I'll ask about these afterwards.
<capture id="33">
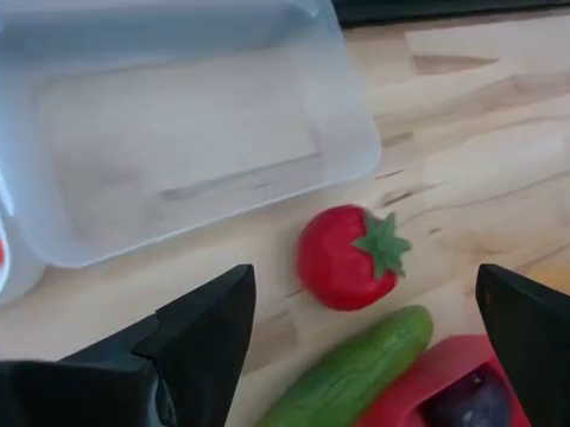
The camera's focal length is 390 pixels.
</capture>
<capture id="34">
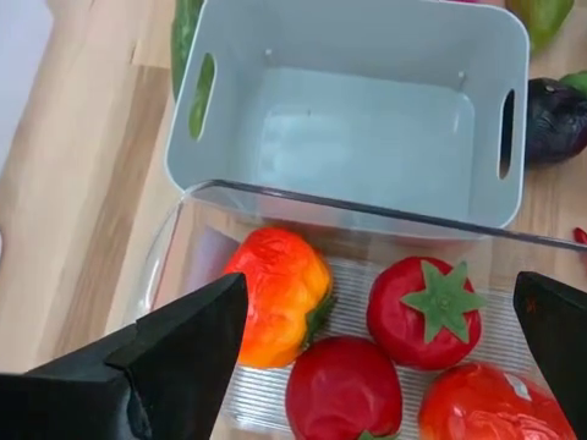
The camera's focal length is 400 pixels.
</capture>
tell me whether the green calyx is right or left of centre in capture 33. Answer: right
